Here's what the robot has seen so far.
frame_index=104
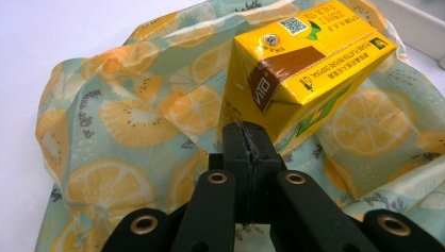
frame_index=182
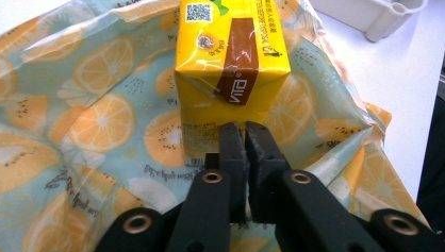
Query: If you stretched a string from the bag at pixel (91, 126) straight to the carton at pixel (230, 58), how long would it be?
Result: 5.8 in
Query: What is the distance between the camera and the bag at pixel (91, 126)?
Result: 6.8 in
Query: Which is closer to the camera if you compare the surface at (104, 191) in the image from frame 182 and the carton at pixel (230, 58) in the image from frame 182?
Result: the carton at pixel (230, 58) in the image from frame 182
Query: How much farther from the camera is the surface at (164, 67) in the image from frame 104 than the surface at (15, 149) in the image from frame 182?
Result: 2.0 in
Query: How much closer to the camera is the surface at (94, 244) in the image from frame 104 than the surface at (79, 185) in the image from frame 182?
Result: 0.9 in
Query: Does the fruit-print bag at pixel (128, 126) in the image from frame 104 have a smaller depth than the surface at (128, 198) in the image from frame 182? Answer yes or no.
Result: yes
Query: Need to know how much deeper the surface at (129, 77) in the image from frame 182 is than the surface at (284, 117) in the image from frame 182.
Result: 2.1 in
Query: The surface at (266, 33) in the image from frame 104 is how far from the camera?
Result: 3.8 in
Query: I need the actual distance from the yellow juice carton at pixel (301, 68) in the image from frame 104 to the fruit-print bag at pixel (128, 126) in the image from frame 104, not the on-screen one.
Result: 3.5 in
